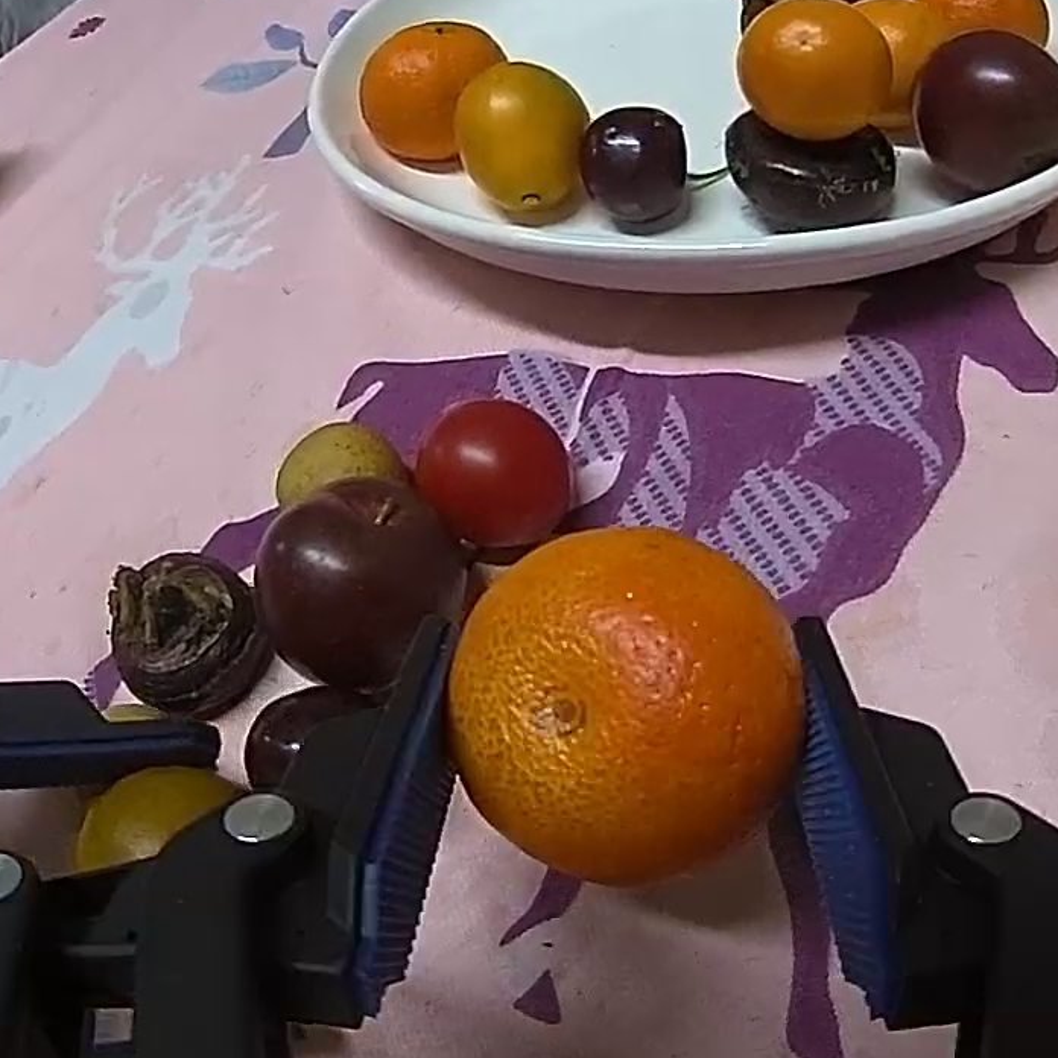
Which piece, right or left, would the dark cherry @ x=996, y=101 land in if the picture were sliced top to bottom at a point between the dark cherry @ x=996, y=101 and the red tomato @ x=488, y=464?
Right.
Rotating the picture 90 degrees counterclockwise, which would sit farther right, the red tomato @ x=488, y=464 or the orange @ x=624, y=671?
The orange.
Pushing the dark cherry @ x=996, y=101 away from the red tomato @ x=488, y=464: right or left, camera view?
Right.
If rows were numbered upward starting from the bottom edge, which of the dark cherry @ x=996, y=101 or the orange @ x=624, y=671 would be in a higher-numbered row?
The dark cherry.
If the true camera distance of the orange @ x=624, y=671 were mistakenly recorded as the distance of the dark cherry @ x=996, y=101, would the recorded value for the dark cherry @ x=996, y=101 be too low or too high?
Too low.
